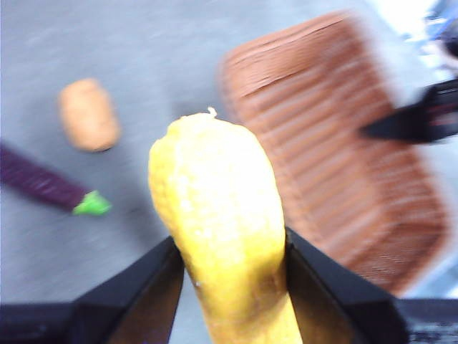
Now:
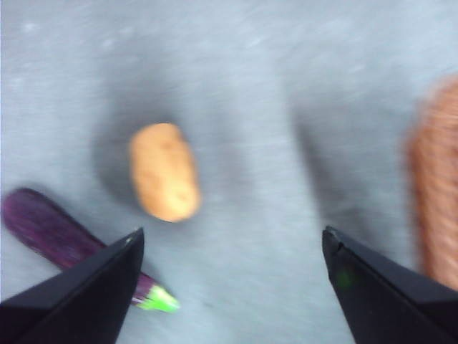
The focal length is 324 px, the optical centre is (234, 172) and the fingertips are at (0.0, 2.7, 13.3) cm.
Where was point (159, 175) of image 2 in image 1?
[82, 111]
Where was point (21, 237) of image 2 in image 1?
out of view
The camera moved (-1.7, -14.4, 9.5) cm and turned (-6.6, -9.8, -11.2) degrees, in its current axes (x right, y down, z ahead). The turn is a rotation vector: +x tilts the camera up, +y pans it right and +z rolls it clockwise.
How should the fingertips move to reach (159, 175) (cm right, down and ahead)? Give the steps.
Match in image 1: (82, 111)
Lens distortion: small
With the camera's turn undone = (82, 111) rotated by (6.6, 9.8, 11.2) degrees = (159, 54)
Disparity in y = 54 - 175 = -121 px
Pixels from centre = 54 - 172 = -118 px
Depth = (focal length * move down - pixels from centre * move ahead) / disparity = (324 * (-14.4) - (-118) * 9.5) / (-121) = (-4665.6 - (-1121)) / (-121) = -3544.6 / (-121) = 29.3 cm
Right of the camera = (x - centre x) * depth / focal length = (159 - 234) * 29.3 / 324 = -6.8 cm
Down from the camera = (y - centre y) * depth / focal length = (175 - 172) * 29.3 / 324 = 0.3 cm
Offset = (right, down, depth) - fingertips = (-6.8, 0.3, 29.3) - (0.0, 2.7, 13.3) = (-6.8, -2.4, 16.0) cm
If I closed now, would that point be between the fingertips? no
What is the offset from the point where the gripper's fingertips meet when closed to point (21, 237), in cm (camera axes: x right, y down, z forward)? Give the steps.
Match in image 1: out of view, so can't triangulate
Depth by eye ~ 27.5 cm
Right of the camera ~ -17.9 cm
Down from the camera ~ 5.5 cm
Offset = (right, down, depth) - fingertips = (-17.9, 5.5, 27.5) - (0.0, 2.7, 13.3) = (-17.9, 2.8, 14.2) cm
If I closed now, would that point be between the fingertips? no
